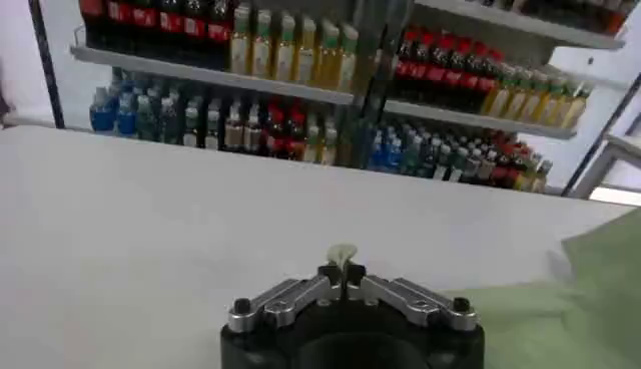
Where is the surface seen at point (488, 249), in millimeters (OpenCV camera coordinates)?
(209, 75, 411)

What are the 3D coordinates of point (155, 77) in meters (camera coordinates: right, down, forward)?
(-0.632, -0.423, 1.253)

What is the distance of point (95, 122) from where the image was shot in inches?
42.74

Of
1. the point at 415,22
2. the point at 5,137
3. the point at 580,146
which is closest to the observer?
the point at 5,137

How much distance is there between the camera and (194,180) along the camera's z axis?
40.0cm

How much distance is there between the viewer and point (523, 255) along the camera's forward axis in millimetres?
415

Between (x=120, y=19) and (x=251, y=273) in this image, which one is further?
(x=120, y=19)

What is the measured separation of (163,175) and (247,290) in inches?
7.83

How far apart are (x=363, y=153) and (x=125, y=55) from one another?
2.679ft

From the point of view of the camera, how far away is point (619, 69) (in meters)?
1.954

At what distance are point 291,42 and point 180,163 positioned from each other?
0.807 m

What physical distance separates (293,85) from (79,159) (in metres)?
0.821

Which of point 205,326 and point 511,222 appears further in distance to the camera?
point 511,222

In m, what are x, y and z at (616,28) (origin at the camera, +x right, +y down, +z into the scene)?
(1.113, -0.604, 1.244)

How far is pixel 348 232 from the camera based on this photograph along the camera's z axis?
38.0 centimetres

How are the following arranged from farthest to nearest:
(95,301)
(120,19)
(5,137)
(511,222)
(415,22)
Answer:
(415,22) > (120,19) > (511,222) > (5,137) > (95,301)

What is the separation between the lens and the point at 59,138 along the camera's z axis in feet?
1.358

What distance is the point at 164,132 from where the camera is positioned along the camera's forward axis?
1.140 m

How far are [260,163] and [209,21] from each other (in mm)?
778

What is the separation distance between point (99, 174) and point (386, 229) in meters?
0.337

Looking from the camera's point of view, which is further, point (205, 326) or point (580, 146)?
point (580, 146)

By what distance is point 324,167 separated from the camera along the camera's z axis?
0.498m

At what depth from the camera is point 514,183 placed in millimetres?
1465
